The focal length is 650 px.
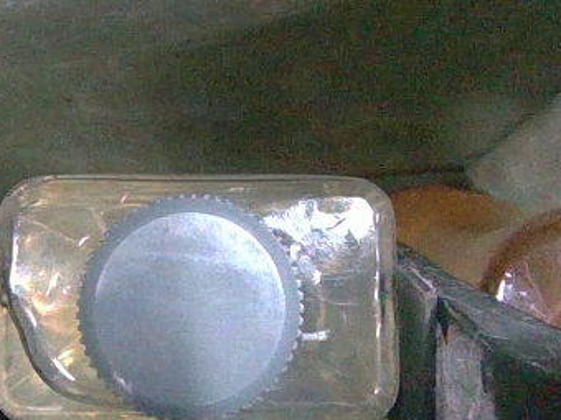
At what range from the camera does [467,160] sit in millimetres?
258

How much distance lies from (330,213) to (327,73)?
0.06m

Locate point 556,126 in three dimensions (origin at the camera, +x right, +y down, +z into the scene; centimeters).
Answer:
(8.7, -2.7, 21.0)

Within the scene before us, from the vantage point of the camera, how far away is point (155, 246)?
99mm

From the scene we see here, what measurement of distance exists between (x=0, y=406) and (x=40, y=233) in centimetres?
3.0

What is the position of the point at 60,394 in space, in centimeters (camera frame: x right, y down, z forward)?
(-3.6, 3.0, 10.5)

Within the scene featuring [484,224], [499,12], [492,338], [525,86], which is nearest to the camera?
[492,338]

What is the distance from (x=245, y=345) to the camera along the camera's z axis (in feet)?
0.32

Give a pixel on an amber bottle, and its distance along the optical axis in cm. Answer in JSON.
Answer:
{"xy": [548, 262], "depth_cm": 13.1}

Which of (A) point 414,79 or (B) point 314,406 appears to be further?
(A) point 414,79

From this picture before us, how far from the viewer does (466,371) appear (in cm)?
9.5

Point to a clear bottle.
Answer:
(185,270)

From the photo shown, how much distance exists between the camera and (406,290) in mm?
121

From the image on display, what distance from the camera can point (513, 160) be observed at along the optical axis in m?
0.23

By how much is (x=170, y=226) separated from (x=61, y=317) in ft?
0.09

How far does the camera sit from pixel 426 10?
0.13 m

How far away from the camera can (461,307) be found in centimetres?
10.1

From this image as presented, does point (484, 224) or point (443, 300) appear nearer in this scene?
point (443, 300)

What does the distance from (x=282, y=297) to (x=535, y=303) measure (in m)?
0.06
